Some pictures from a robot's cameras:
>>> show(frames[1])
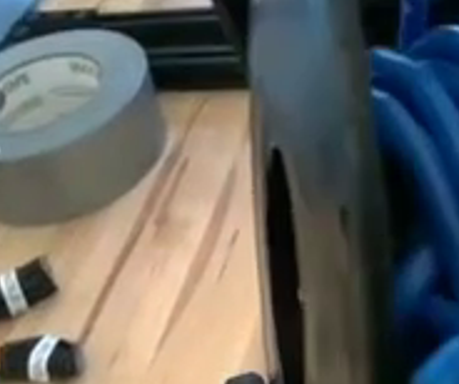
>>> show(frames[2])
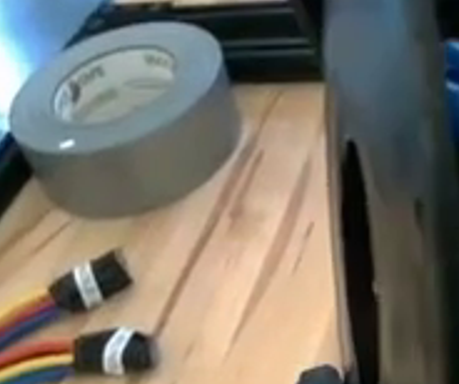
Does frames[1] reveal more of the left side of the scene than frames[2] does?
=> no
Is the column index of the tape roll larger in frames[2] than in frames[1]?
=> yes
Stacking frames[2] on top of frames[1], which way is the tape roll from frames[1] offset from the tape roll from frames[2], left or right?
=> left
